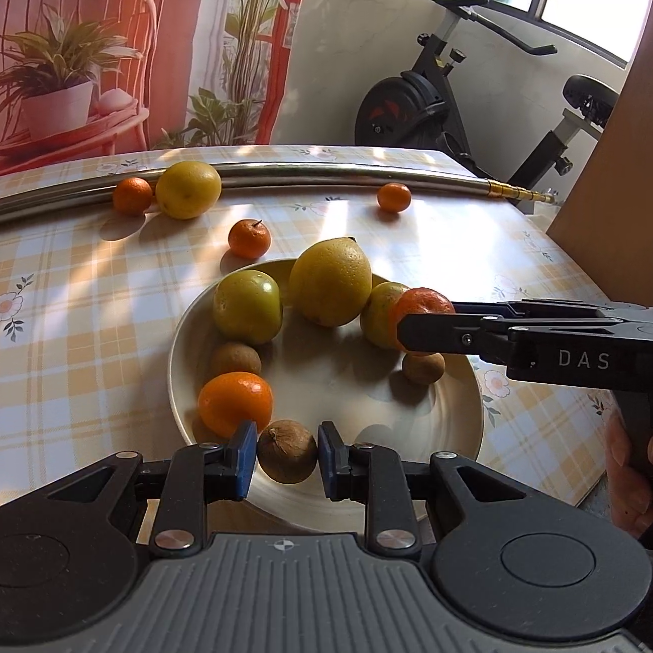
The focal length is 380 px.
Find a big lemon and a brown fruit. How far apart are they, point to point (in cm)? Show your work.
Big lemon: at (331, 283), depth ≈ 23.5 cm
Brown fruit: at (288, 451), depth ≈ 13.4 cm
Offset across the image ≈ 8.2 cm
Depth offset = 23.5 − 13.4 = 10.1 cm
Distance = √(offset across the image² + depth offset²) = √(8.2² + 10.1²) = 13.0 cm
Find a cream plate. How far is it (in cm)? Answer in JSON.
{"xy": [458, 417], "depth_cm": 22.5}
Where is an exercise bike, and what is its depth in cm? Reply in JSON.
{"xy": [443, 101], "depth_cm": 97.8}
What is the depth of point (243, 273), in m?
0.225
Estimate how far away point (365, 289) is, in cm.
24.3
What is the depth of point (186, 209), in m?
0.306
